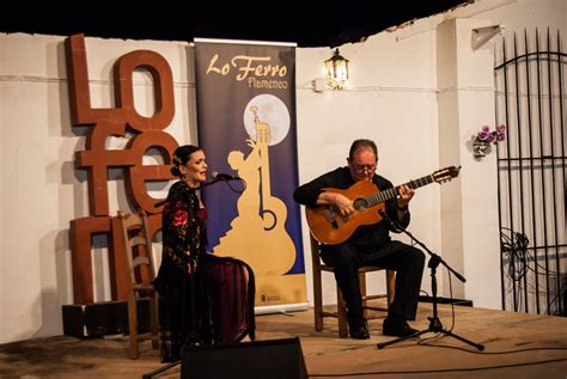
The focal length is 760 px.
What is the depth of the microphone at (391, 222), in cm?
484.4
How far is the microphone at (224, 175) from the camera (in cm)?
382.6
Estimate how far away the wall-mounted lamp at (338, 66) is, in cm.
650.8
